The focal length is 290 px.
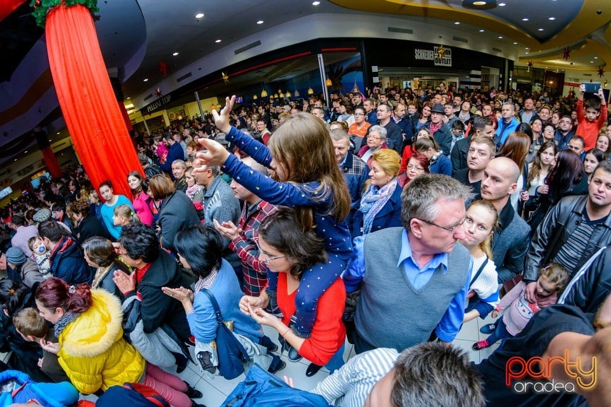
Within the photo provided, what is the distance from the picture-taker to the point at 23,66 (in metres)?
9.36

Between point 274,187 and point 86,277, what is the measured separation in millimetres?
2563

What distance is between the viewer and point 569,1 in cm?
886

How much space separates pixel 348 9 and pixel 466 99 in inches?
263

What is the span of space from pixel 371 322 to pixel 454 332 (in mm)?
400

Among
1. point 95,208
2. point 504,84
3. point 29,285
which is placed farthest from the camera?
point 504,84

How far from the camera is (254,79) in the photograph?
1686 cm

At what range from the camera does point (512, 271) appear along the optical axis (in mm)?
2000

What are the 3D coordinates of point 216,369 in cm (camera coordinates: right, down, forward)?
(-61, 115, 202)

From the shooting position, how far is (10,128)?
12852 millimetres

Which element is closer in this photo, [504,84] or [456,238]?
[456,238]

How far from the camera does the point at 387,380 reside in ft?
2.39

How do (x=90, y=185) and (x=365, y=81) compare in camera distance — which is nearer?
(x=90, y=185)

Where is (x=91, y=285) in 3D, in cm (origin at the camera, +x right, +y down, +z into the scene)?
(-184, 71, 250)

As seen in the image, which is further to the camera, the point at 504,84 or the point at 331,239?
the point at 504,84

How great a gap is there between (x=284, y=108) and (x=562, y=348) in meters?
10.2

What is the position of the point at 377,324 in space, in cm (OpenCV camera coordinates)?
(32, 54, 130)

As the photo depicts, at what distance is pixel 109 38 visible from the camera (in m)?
8.96

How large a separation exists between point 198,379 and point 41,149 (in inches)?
727

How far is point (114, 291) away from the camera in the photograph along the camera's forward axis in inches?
86.8

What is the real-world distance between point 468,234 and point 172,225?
225 cm

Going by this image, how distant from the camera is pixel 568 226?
187cm

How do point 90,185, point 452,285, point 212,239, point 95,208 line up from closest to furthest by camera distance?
1. point 452,285
2. point 212,239
3. point 95,208
4. point 90,185
